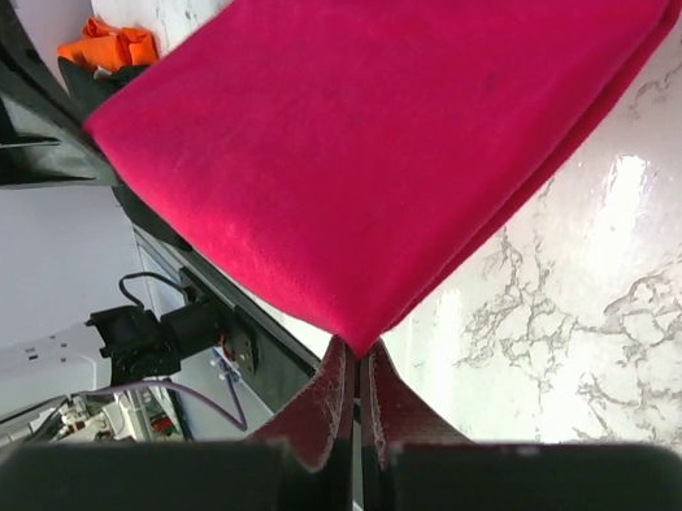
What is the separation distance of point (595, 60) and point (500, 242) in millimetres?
117

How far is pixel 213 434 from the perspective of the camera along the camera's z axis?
0.90 meters

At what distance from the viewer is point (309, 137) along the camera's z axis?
186 millimetres

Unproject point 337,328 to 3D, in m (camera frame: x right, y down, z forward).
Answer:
(-0.001, 0.020, 0.138)

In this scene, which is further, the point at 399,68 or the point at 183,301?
the point at 183,301

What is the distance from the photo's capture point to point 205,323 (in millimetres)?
639

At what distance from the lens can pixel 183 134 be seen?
0.21 meters

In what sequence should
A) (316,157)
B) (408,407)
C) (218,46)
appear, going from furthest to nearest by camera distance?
(218,46)
(316,157)
(408,407)

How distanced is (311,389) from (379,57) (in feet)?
0.48

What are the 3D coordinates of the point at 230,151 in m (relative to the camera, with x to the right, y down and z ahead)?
(-0.041, -0.039, 0.195)

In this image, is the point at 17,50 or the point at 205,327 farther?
the point at 205,327

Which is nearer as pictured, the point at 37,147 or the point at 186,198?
the point at 186,198

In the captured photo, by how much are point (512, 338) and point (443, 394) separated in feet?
0.28

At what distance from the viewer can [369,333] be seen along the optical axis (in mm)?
134

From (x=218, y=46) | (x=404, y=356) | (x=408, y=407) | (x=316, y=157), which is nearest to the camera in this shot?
(x=408, y=407)

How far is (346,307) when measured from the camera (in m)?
0.14

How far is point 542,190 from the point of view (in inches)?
9.35

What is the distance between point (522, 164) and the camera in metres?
0.16

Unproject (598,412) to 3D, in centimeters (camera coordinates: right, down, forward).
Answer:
(13.2, 8.1, 25.0)

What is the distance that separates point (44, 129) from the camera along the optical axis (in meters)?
0.28

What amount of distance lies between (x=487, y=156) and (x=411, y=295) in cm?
5.3

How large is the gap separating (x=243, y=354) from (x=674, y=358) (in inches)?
19.25
